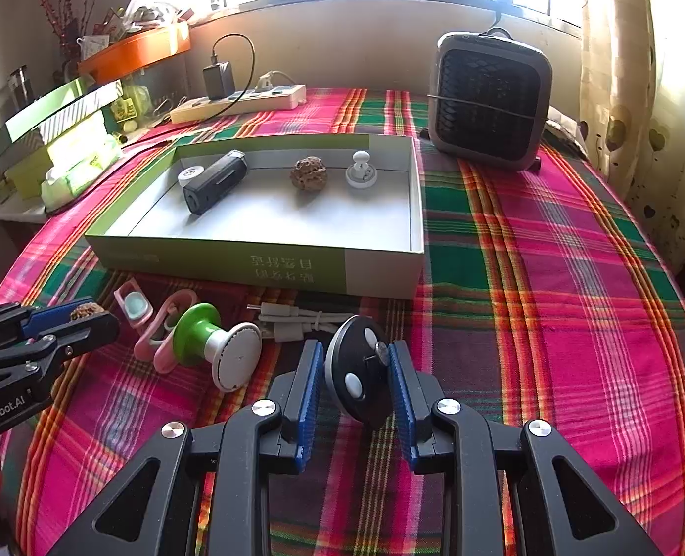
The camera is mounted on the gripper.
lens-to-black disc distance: 10.4 cm.
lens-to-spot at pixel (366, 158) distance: 21.4 cm.
